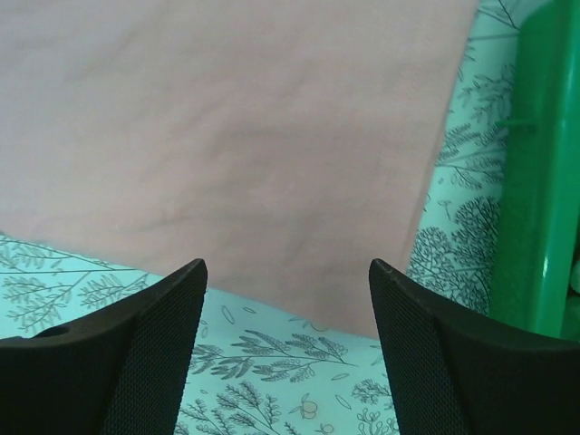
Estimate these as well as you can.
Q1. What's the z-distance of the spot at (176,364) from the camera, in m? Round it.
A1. The estimated depth of the spot at (176,364) from the camera is 0.11 m.

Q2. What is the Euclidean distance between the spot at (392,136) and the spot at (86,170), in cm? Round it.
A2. The vector from the spot at (392,136) to the spot at (86,170) has a length of 17 cm.

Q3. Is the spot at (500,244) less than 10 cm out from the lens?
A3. Nope

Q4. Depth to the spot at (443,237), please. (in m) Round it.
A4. From the viewpoint of this photo, the spot at (443,237) is 0.19 m away.

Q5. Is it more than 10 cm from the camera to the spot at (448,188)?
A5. Yep

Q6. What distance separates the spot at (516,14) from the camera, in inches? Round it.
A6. Looking through the camera, the spot at (516,14) is about 6 in away.

